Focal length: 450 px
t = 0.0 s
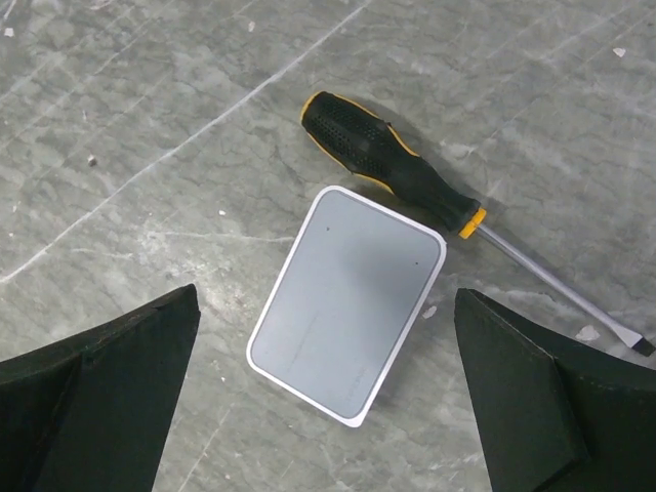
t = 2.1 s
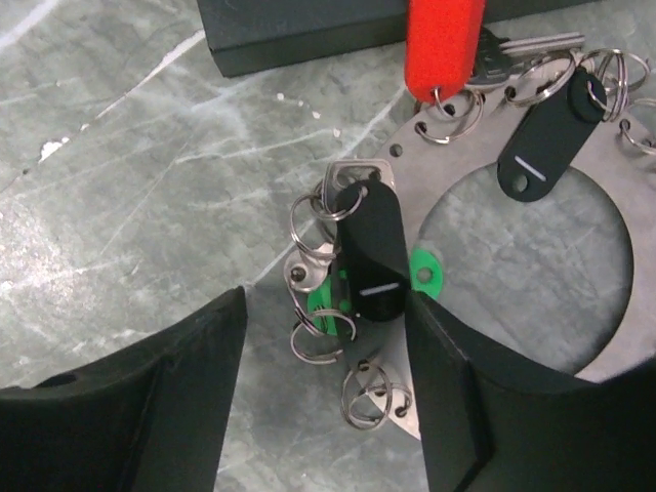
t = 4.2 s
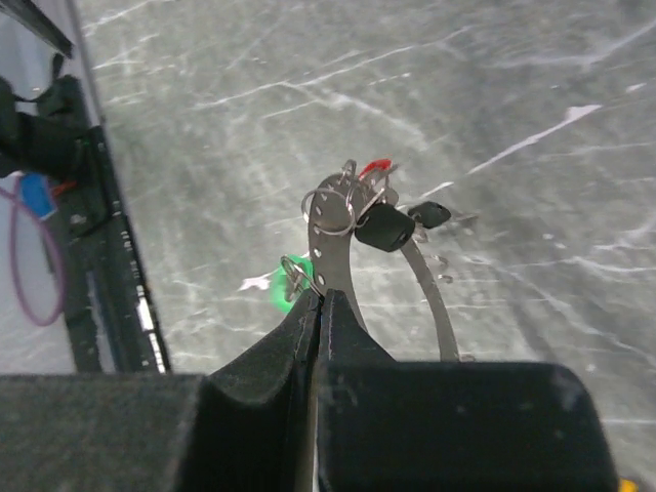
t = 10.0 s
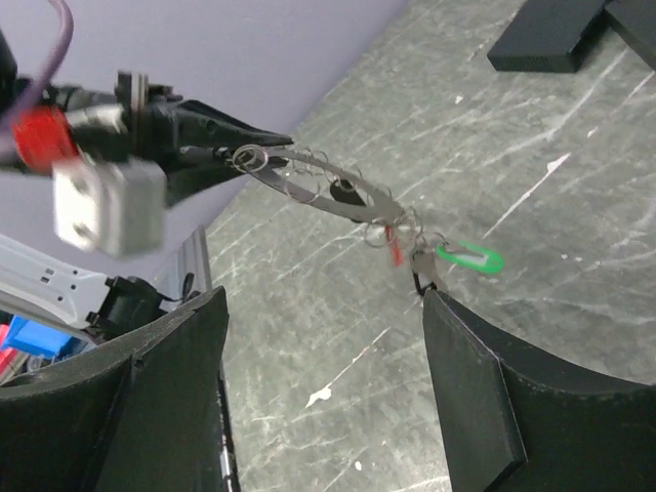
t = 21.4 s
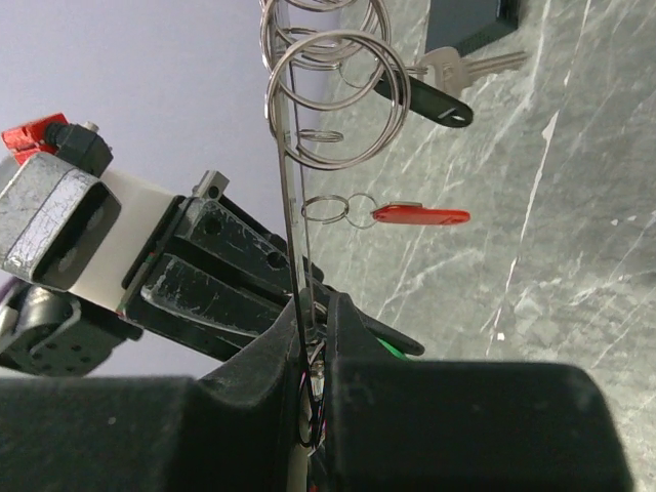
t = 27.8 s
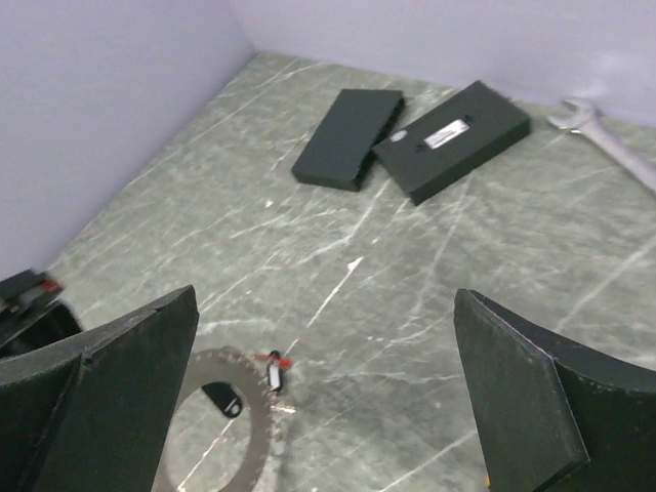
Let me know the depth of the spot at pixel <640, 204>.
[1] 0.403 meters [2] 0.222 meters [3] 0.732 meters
[1] 0.403 meters
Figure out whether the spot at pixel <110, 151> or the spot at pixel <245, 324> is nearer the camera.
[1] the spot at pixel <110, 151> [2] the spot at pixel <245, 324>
[2] the spot at pixel <245, 324>
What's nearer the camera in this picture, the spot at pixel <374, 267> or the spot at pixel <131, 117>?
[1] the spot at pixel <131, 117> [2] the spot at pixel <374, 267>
[2] the spot at pixel <374, 267>
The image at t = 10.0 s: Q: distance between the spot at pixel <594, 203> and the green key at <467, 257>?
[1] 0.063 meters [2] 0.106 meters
[2] 0.106 meters
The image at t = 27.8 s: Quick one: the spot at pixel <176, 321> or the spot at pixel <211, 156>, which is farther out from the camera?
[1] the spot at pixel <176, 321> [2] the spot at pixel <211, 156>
[2] the spot at pixel <211, 156>
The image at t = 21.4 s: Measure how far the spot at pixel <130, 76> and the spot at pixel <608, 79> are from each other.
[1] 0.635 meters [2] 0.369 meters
[1] 0.635 meters
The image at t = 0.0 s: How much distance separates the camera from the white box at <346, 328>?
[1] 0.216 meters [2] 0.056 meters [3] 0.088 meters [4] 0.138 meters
[1] 0.216 meters
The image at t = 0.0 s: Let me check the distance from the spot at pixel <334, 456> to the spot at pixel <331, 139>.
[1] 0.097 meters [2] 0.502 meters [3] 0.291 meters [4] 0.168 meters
[4] 0.168 meters
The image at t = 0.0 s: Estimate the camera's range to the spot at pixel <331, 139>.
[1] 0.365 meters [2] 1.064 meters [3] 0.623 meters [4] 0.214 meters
[4] 0.214 meters
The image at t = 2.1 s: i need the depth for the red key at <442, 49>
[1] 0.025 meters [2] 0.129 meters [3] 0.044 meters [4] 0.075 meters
[2] 0.129 meters
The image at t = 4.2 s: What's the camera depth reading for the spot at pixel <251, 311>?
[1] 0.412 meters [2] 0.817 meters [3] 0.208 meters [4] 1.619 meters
[1] 0.412 meters
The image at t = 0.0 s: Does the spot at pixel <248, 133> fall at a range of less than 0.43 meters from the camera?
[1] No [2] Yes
[2] Yes
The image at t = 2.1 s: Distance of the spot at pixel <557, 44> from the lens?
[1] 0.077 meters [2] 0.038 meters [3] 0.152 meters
[3] 0.152 meters
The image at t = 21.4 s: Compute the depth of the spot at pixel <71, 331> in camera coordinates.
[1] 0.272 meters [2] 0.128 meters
[1] 0.272 meters
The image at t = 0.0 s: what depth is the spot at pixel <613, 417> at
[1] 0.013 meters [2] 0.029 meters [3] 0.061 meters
[3] 0.061 meters
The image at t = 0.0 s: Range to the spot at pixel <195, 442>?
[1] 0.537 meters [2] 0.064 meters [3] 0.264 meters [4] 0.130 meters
[3] 0.264 meters
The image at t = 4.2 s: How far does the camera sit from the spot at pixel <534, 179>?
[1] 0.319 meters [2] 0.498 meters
[1] 0.319 meters
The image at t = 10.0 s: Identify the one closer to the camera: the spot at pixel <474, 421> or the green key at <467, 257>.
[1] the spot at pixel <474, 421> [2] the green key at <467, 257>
[1] the spot at pixel <474, 421>
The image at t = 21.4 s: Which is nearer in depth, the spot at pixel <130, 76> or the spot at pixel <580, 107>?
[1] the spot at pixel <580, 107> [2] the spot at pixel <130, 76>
[1] the spot at pixel <580, 107>
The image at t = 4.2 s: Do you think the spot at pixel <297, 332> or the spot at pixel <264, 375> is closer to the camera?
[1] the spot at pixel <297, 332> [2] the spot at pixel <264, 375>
[2] the spot at pixel <264, 375>
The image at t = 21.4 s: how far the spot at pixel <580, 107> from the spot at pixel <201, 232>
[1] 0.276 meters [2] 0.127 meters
[1] 0.276 meters
